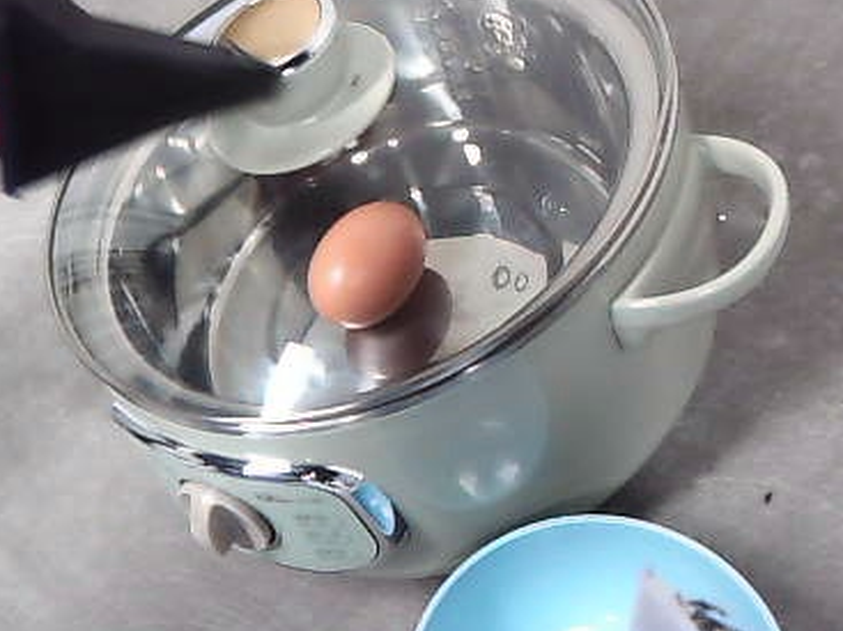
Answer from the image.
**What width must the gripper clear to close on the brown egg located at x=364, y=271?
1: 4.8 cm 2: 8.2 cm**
1

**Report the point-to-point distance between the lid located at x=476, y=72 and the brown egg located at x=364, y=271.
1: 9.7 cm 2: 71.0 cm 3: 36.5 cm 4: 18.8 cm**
1

